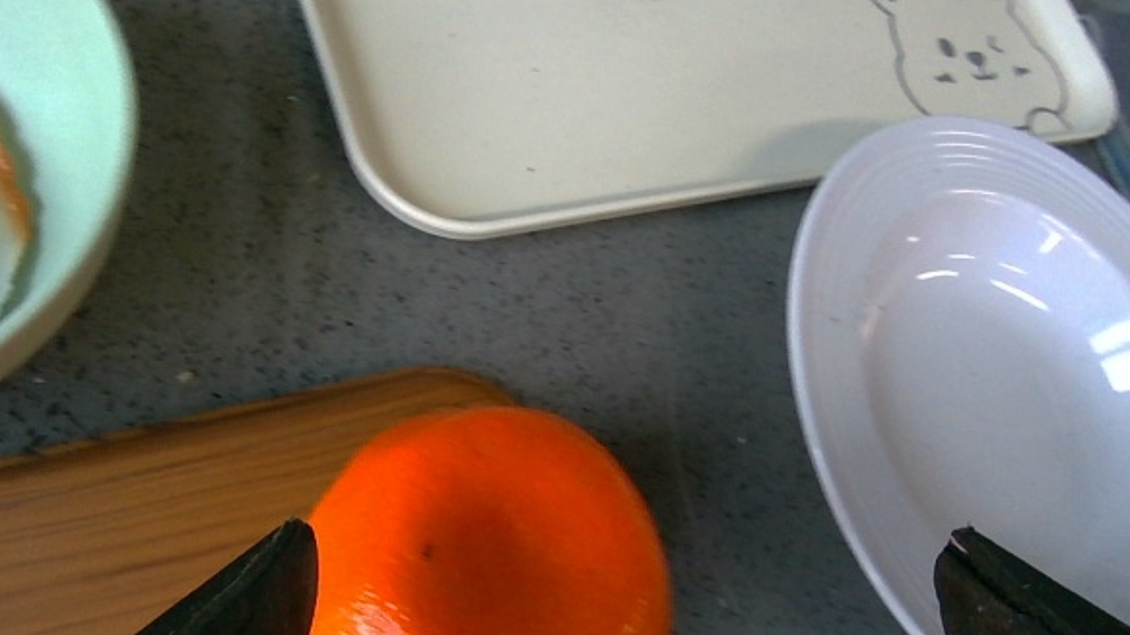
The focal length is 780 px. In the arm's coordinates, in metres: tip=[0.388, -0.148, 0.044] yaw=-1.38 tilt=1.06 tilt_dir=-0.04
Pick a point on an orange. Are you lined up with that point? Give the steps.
Orange: at (492, 632)
Where the gripper would land, going straight down: (520, 606)
Gap right in the image ≈ -0.004 m
Gap up in the image ≈ -0.004 m
Image right, in the arm's axes = (cos(yaw), sin(yaw)) = (cos(-1.38), sin(-1.38)) = (0.190, -0.982)
Image up, in the arm's axes = (-sin(yaw), cos(yaw)) = (0.982, 0.190)
Move = gap right × image right + gap up × image up = -0.004 × (0.190, -0.982) + (-0.004) × (0.982, 0.190) = (-0.005, 0.003) m
New position = tip + move = (0.388, -0.148) + (-0.005, 0.003) = (0.383, -0.145) m
Length of the move = √((-0.005)² + 0.003²) = 0.006 m
Lined up (within 0.02 m)? 0.006 < 0.02, so yes
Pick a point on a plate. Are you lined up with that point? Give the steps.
Plate: at (985, 296)
Where the gripper would land, going straight down: (520, 606)
Gap right in the image ≈ 0.202 m
Gap up in the image ≈ 0.143 m
Image right, in the arm's axes = (cos(yaw), sin(yaw)) = (cos(-1.38), sin(-1.38)) = (0.190, -0.982)
Image up, in the arm's axes = (-sin(yaw), cos(yaw)) = (0.982, 0.190)
Move = gap right × image right + gap up × image up = 0.202 × (0.190, -0.982) + 0.143 × (0.982, 0.190) = (0.179, -0.171) m
New position = tip + move = (0.388, -0.148) + (0.179, -0.171) = (0.567, -0.319) m
Length of the move = √(0.179² + (-0.171)²) = 0.248 m
Lined up (within 0.02 m)? 0.248 ≥ 0.02, so no
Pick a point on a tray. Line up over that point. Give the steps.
Tray: at (540, 68)
Where the gripper would land, going straight down: (520, 606)
Gap right in the image ≈ 0.020 m
Gap up in the image ≈ 0.197 m
Image right, in the arm's axes = (cos(yaw), sin(yaw)) = (cos(-1.38), sin(-1.38)) = (0.190, -0.982)
Image up, in the arm's axes = (-sin(yaw), cos(yaw)) = (0.982, 0.190)
Move = gap right × image right + gap up × image up = 0.020 × (0.190, -0.982) + 0.197 × (0.982, 0.190) = (0.197, 0.018) m
New position = tip + move = (0.388, -0.148) + (0.197, 0.018) = (0.585, -0.130) m
Length of the move = √(0.197² + 0.018²) = 0.198 m
Lined up already (within 0.02 m)? 0.198 ≥ 0.02, so no
